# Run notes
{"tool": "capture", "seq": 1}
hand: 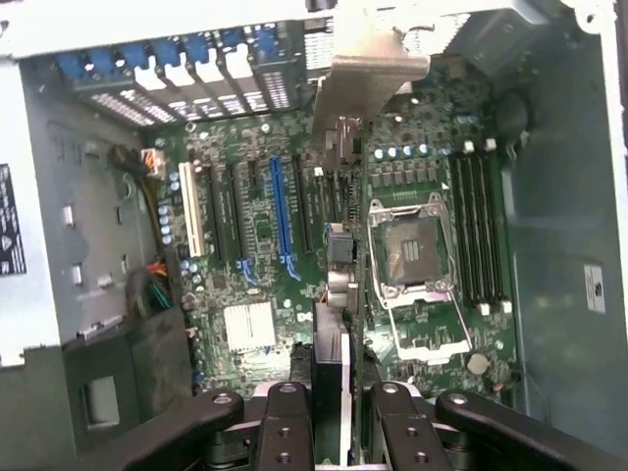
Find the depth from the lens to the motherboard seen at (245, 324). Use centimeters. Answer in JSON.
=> {"value_cm": 35.8}
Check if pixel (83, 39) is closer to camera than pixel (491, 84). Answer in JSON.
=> {"value": true}
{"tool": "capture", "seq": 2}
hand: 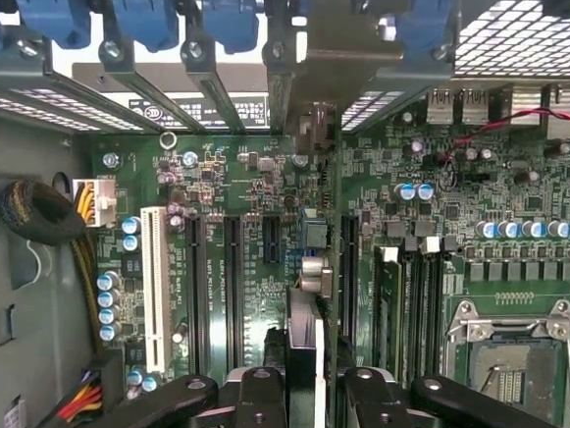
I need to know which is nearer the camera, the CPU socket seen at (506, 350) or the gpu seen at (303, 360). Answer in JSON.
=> {"value": "gpu"}
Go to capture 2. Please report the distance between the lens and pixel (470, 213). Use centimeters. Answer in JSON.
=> {"value_cm": 21.1}
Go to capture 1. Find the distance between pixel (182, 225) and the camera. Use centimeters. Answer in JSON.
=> {"value_cm": 36.3}
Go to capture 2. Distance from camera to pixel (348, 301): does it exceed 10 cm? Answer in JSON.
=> {"value": true}
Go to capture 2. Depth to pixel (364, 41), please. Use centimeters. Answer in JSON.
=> {"value_cm": 9.0}
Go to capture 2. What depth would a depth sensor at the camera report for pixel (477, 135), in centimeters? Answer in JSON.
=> {"value_cm": 20.7}
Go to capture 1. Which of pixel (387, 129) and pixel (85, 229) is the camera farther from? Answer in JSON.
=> {"value": "pixel (387, 129)"}
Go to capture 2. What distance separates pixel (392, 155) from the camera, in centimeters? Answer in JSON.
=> {"value_cm": 20.8}
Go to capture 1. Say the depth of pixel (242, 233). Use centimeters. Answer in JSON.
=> {"value_cm": 36.2}
